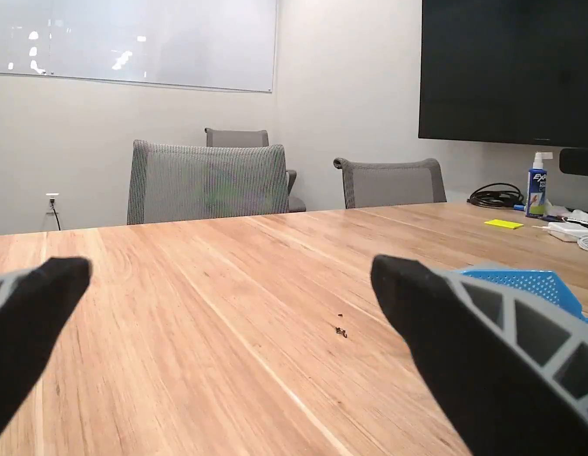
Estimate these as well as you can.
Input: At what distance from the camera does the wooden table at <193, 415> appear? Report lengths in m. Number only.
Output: 0.3
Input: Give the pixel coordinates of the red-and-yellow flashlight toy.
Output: no red-and-yellow flashlight toy in this image
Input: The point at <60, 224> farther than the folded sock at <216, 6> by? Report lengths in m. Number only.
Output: can't see any folded sock
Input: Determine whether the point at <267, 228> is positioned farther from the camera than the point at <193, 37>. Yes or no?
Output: no
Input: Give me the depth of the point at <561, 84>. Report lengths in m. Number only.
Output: 1.2
